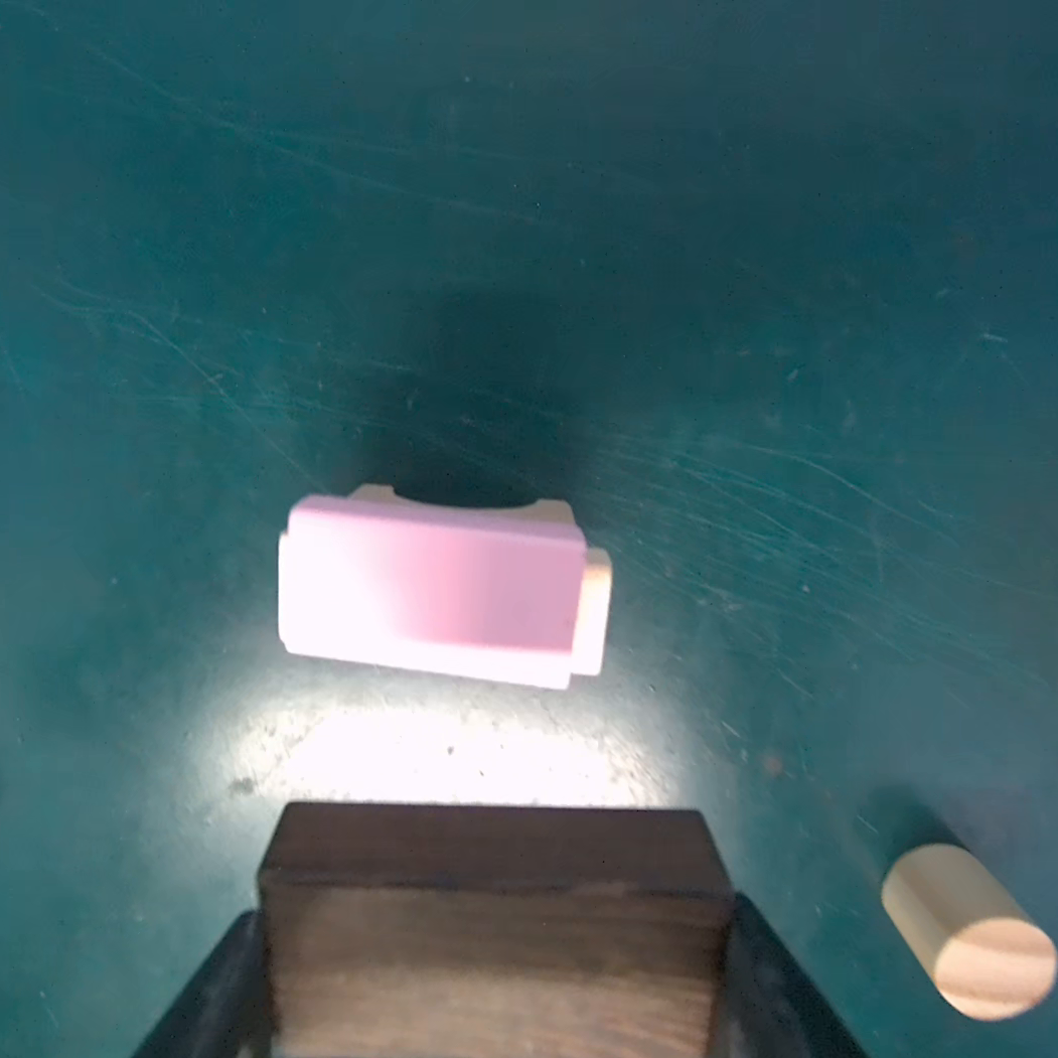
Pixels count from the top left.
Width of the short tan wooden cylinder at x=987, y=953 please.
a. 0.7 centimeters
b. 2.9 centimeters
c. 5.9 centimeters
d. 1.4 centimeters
b

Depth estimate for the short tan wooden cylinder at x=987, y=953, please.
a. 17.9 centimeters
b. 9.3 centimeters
a

